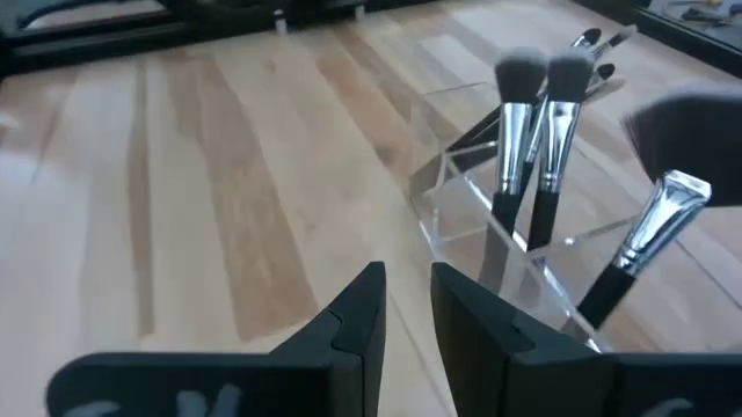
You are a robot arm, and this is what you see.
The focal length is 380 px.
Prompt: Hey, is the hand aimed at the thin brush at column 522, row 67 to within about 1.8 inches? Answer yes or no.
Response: no

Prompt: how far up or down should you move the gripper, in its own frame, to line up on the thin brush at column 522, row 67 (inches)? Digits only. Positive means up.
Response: 2.2

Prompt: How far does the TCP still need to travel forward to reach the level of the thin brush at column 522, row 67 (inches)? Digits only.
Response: 3.4

